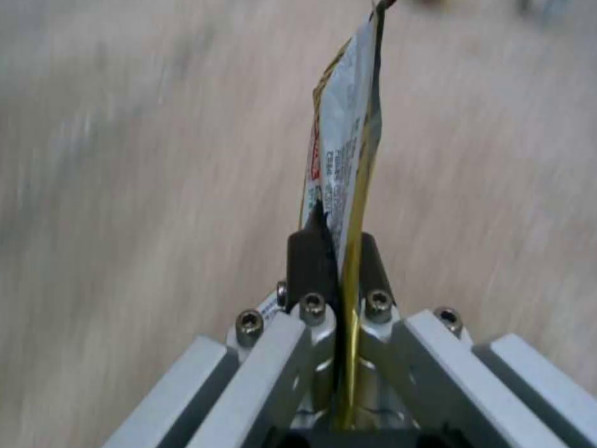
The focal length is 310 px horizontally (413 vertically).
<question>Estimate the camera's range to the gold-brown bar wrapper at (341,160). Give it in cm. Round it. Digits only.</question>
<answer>12</answer>
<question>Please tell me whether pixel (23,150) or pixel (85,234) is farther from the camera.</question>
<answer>pixel (23,150)</answer>
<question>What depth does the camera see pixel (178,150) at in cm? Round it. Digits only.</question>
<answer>29</answer>
